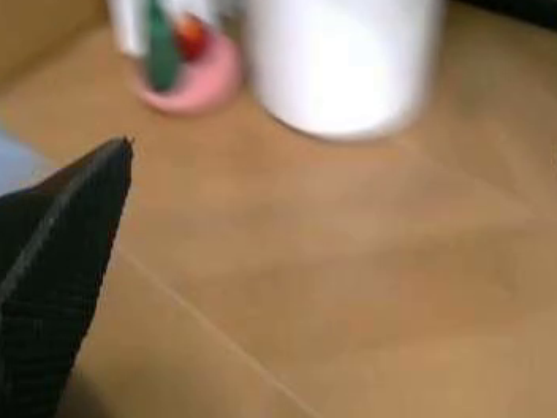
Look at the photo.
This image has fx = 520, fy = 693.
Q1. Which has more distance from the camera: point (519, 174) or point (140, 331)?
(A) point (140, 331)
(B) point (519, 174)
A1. B

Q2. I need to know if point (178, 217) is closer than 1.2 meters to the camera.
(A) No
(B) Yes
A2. B

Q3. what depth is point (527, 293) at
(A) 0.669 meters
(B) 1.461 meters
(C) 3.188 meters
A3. A

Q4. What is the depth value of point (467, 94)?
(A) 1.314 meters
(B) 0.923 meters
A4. B

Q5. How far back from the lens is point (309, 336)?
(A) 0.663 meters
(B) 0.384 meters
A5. A

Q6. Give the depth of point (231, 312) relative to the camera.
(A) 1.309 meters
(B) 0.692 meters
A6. B

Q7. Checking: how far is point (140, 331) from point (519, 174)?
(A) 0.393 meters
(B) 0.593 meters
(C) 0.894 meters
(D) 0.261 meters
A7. B

